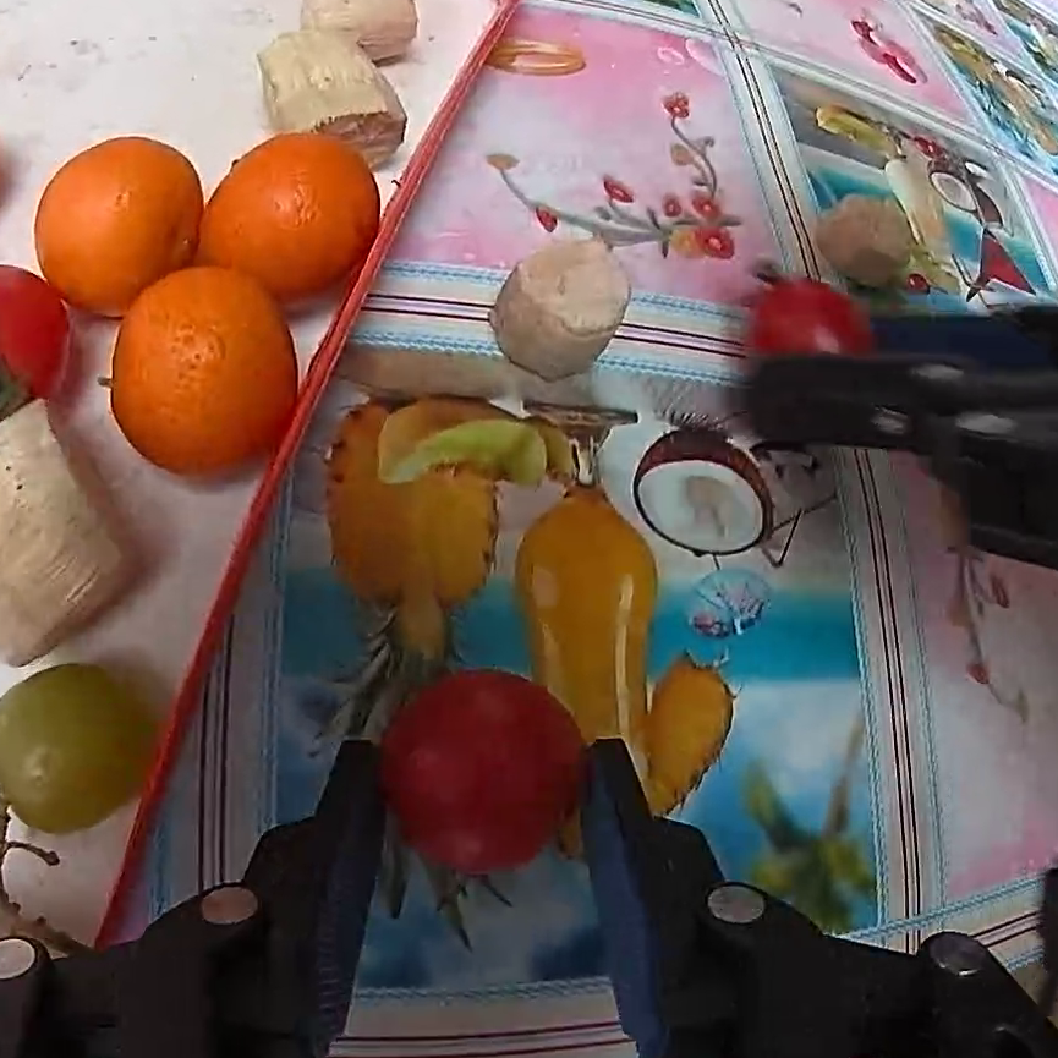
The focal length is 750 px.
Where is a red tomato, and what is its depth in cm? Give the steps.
Pixel: (480, 755)
Edges: (407, 843), (552, 697)
Apparent size = sqrt((552 - 407)^2 + (843 - 697)^2) = 206 px
Real size ≈ 3.2 cm
Depth = focal length * real size / apparent size = 750 * 3.2 / 206 = 11.7 cm
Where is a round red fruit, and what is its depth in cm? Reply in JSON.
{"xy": [799, 313], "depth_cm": 14.7}
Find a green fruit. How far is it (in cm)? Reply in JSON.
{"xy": [72, 738], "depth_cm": 9.7}
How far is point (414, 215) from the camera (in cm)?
16.7
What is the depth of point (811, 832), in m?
0.140
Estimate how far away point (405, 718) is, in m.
0.113
